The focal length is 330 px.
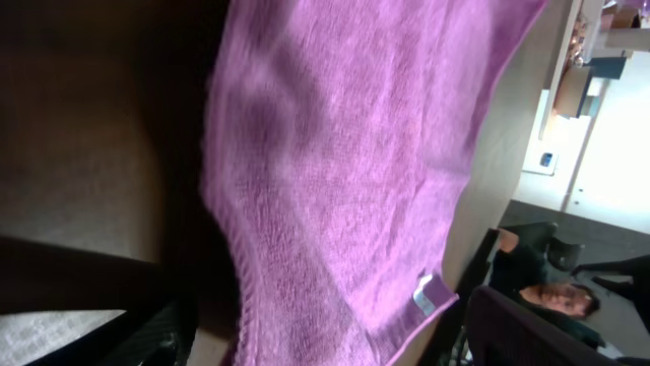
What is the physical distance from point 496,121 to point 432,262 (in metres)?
0.226

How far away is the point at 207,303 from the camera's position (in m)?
0.106

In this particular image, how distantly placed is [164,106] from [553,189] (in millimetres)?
3870

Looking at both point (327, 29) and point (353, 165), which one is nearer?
point (327, 29)

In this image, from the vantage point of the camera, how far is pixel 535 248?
1.872m

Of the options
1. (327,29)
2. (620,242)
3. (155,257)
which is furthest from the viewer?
(620,242)

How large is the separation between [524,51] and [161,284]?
0.539 meters

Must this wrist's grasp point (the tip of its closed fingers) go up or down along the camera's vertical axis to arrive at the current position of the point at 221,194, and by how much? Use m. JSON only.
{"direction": "up", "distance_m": 0.031}

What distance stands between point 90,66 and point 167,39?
1.7cm

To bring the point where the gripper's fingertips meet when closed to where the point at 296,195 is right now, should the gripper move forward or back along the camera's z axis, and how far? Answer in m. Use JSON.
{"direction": "forward", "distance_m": 0.027}

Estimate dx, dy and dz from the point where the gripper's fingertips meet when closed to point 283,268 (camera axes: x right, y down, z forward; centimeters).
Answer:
(-1.5, -0.2, 2.8)

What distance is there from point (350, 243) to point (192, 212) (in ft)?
0.304

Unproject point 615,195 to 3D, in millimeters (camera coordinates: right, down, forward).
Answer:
(2573, 110, 2913)

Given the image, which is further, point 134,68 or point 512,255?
point 512,255

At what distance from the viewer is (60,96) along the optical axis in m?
0.062

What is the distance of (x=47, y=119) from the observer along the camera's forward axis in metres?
0.061

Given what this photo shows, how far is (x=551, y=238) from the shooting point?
1.904 meters

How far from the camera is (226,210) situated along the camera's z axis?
3.72 inches

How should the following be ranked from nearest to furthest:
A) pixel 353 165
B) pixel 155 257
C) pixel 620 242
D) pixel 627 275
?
pixel 155 257, pixel 353 165, pixel 627 275, pixel 620 242

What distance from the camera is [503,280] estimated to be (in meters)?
1.788

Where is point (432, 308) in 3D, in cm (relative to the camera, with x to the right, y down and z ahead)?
(9.2, 11.0, 28.8)

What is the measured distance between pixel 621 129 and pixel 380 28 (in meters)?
3.644

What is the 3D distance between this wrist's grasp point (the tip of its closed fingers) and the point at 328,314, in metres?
0.068

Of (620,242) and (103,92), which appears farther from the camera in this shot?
(620,242)

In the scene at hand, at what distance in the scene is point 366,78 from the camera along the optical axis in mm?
140

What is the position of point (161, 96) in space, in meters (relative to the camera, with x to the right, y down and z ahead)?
(-0.039, -0.020, 0.077)

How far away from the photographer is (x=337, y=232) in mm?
155
